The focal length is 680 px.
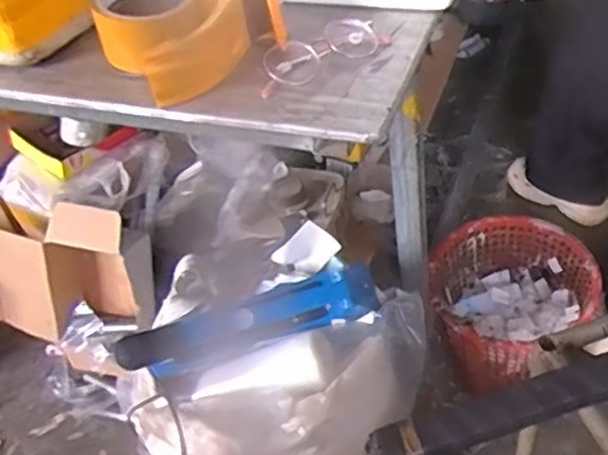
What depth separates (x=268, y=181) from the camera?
128.8cm

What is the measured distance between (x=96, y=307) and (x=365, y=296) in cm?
60.4

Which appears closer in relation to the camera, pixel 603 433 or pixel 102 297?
pixel 603 433

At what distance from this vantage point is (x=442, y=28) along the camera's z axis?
1.76m

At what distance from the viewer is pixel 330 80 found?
591mm

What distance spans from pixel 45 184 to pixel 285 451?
2.349 feet

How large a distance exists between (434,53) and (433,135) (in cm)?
23.3

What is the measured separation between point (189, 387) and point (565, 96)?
93.6 centimetres

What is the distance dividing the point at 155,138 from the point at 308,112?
31.85 inches

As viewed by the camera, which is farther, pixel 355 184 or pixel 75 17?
pixel 355 184

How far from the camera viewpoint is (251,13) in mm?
624

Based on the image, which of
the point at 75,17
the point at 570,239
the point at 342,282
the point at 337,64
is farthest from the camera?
the point at 570,239

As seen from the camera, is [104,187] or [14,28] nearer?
[14,28]

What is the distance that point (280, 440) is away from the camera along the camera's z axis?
31.13 inches

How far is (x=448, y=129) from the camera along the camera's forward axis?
172.4cm

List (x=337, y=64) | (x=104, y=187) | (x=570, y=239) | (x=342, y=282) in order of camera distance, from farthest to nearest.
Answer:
(x=104, y=187) > (x=570, y=239) > (x=342, y=282) > (x=337, y=64)

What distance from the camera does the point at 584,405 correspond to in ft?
2.17

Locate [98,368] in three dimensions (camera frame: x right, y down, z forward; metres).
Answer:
(-0.344, 0.242, 1.284)

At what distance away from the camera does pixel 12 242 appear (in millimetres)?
1266

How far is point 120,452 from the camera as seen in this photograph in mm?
1282

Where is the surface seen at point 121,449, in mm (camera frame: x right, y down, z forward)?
(-303, 383, 1284)

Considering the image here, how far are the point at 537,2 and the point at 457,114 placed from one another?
14.23 inches

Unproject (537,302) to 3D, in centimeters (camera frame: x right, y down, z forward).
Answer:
(41.0, 13.2, 115.5)
